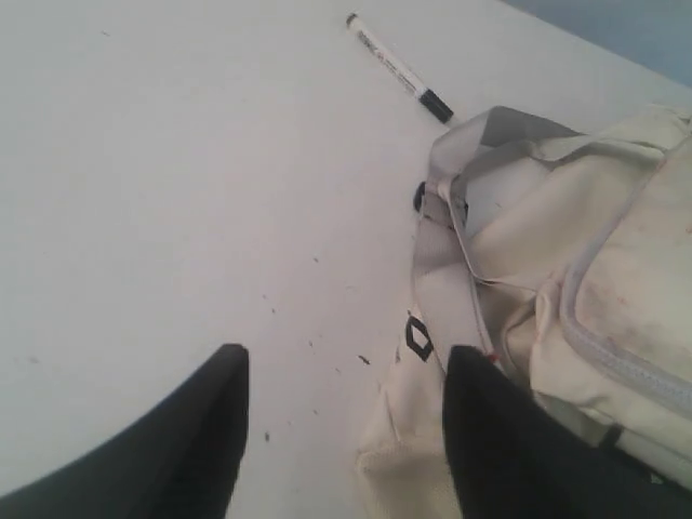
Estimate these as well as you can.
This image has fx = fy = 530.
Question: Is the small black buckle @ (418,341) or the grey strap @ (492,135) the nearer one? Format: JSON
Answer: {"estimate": "small black buckle"}

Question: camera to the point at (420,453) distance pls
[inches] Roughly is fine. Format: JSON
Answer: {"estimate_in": 11}

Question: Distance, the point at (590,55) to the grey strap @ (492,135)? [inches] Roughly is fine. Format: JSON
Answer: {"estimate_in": 12}

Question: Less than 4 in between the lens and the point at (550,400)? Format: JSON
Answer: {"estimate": false}

